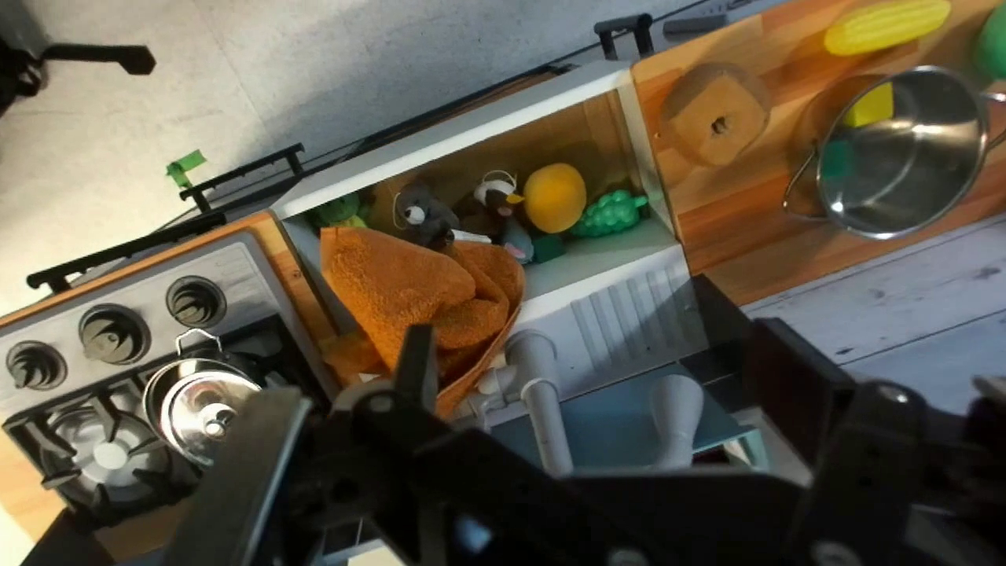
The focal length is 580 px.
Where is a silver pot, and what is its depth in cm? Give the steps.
Pixel: (197, 391)
Edges: (167, 442), (226, 353)
Span in pixels = √((226 - 167)² + (442 - 353)²) = 107 px
Actual span ≈ 8.5 cm
Depth = focal length · actual span / span in pixels = 580 · 8.5 / 107 = 46.1 cm
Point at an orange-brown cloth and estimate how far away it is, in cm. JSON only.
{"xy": [403, 285], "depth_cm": 42.5}
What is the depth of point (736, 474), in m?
0.096
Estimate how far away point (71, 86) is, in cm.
88.8
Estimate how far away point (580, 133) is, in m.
0.530
